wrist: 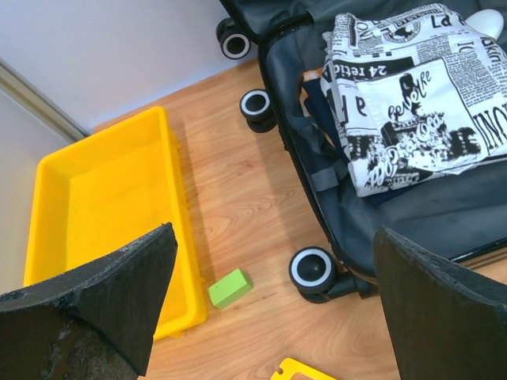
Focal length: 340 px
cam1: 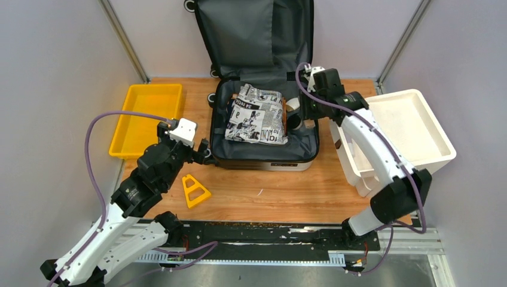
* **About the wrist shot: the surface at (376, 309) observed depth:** 38.1 centimeters
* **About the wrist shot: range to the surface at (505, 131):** 32.9 centimeters
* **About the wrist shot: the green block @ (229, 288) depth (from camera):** 42.5 centimeters
